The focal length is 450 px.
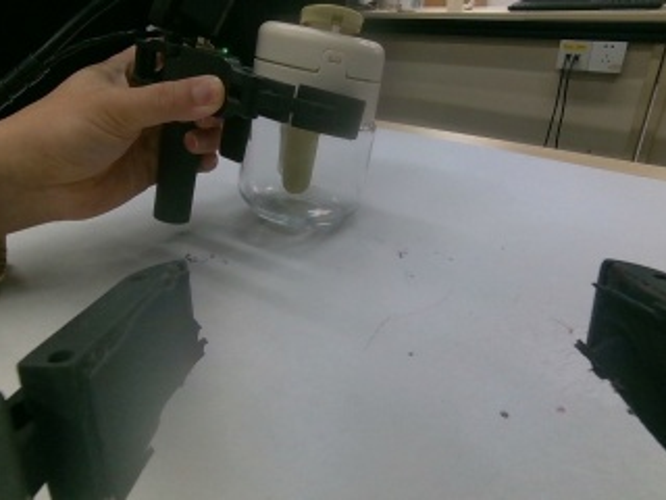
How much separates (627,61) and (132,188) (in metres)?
1.415

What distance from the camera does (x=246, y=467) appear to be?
16.1cm

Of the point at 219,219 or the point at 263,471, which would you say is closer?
the point at 263,471

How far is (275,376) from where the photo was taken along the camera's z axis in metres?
0.198

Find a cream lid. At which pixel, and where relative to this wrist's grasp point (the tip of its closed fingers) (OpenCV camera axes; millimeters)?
[319, 55], offset (-20, -115, 139)

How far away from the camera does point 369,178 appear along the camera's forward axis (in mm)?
391

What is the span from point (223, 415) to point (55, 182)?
160 mm

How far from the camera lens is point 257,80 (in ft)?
0.731

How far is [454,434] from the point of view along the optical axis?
0.167 m

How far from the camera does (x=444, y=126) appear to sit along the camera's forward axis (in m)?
1.633

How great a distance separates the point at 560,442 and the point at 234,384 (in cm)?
13.0

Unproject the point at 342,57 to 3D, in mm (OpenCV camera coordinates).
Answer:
(5, -108, 253)

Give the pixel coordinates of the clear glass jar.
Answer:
(306, 188)

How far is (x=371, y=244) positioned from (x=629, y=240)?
16.5cm

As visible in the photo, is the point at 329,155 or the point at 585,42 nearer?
the point at 329,155

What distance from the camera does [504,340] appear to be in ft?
0.685

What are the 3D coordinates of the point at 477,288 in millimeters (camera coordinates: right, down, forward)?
(79, 21, 245)

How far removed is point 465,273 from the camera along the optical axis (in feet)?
0.847

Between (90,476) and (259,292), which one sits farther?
(259,292)
